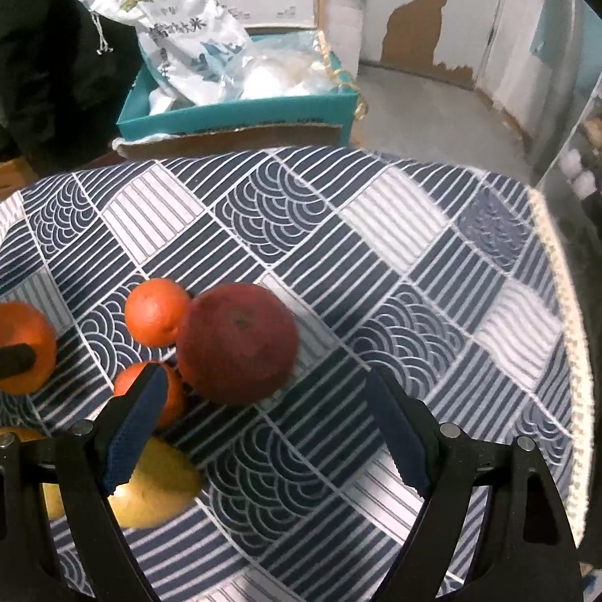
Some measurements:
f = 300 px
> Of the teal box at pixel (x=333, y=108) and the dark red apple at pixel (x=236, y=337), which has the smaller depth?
The dark red apple
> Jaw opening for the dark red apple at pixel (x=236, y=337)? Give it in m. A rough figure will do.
0.07 m
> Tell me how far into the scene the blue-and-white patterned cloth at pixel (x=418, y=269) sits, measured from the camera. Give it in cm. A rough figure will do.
21 cm
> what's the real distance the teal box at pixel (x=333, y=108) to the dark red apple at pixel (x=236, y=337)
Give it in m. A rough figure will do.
0.36 m
